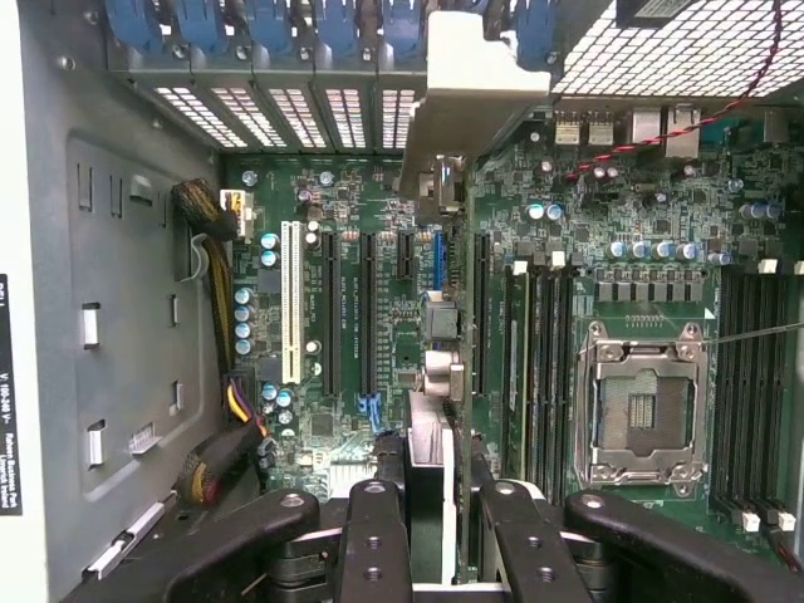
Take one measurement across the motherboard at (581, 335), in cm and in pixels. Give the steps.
Real span ≈ 31.4 cm
Edge pixels: (236, 325), (790, 342)
Span in pixels = √((790 - 236)² + (342 - 325)²) = 554 px
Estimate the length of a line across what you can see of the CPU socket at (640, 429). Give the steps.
Real span ≈ 8.3 cm
Edge pixels: (639, 484), (642, 341)
Span in pixels = √((642 - 639)² + (484 - 341)²) = 143 px
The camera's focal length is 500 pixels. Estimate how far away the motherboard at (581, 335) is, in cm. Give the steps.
Depth = focal length · real span / span in pixels = 500 · 31.4 / 554 = 28.3 cm
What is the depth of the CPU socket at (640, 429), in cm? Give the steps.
Depth = focal length · real span / span in pixels = 500 · 8.3 / 143 = 29.0 cm
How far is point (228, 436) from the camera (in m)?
0.217
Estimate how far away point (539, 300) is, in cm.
27.5
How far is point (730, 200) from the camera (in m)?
0.278
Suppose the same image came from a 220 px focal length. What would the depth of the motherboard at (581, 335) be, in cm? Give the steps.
Depth = focal length · real span / span in pixels = 220 · 31.4 / 554 = 12.5 cm
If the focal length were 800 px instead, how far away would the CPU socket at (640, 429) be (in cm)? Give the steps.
Depth = focal length · real span / span in pixels = 800 · 8.3 / 143 = 46.4 cm
